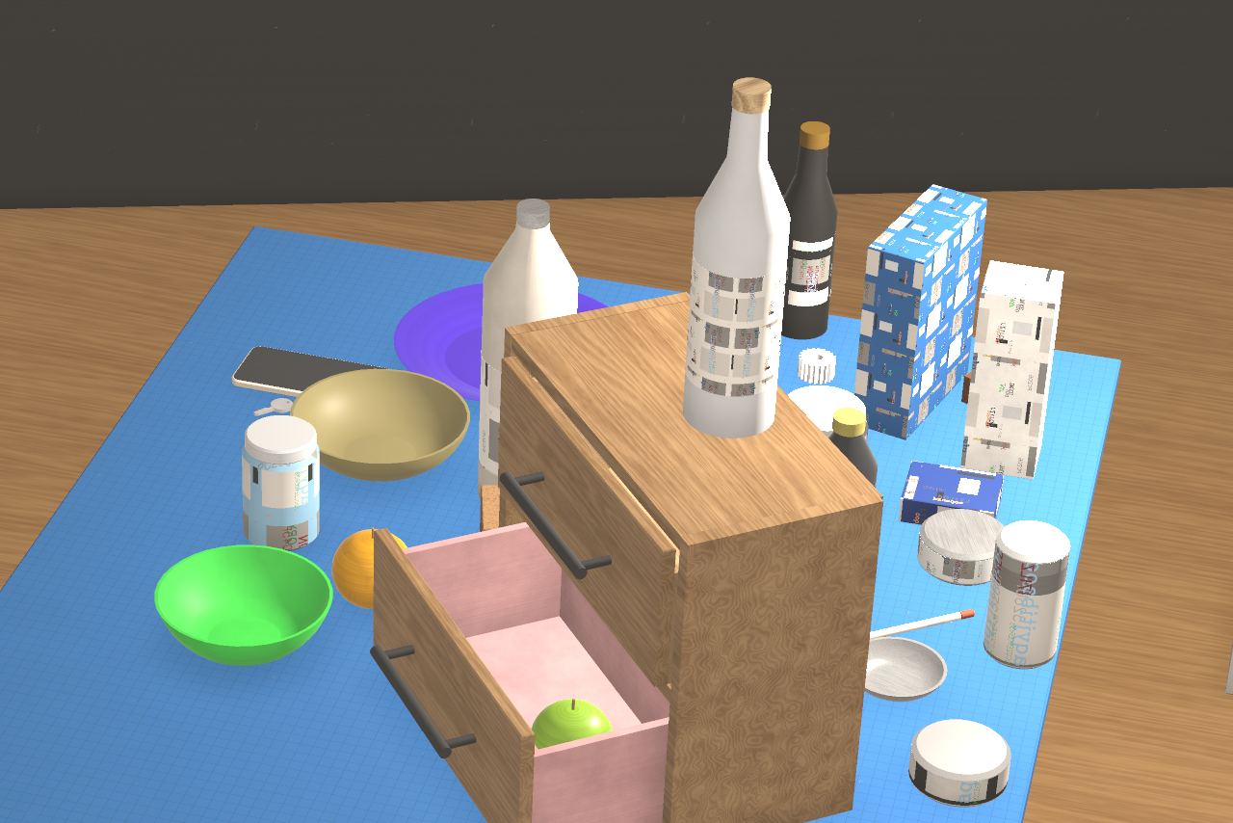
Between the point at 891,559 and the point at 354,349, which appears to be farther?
the point at 354,349

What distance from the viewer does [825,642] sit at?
276.7 cm

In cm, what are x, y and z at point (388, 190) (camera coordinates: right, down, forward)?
(-37.8, -36.7, 565.6)

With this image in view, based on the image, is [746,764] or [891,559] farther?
[891,559]

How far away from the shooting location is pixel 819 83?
5.646m

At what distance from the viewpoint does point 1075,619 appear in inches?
185.87

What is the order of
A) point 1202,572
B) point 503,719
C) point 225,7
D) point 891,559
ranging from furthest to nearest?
point 225,7, point 1202,572, point 891,559, point 503,719

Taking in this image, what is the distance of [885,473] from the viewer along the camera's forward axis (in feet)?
10.935

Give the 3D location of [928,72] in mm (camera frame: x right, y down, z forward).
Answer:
(517, -562, 5660)

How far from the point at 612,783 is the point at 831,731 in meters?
0.191

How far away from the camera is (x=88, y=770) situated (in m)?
2.880

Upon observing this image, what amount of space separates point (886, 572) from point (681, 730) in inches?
19.44

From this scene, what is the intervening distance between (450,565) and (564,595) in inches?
4.78

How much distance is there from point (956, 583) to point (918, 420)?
11.00 inches

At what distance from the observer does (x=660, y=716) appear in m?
2.900

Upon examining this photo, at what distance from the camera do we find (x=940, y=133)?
5.723 m

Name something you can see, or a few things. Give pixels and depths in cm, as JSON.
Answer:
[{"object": "bowl", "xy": [382, 422], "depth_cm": 335.8}, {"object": "box", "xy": [919, 309], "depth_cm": 330.7}]

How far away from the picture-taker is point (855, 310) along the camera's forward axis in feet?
17.803
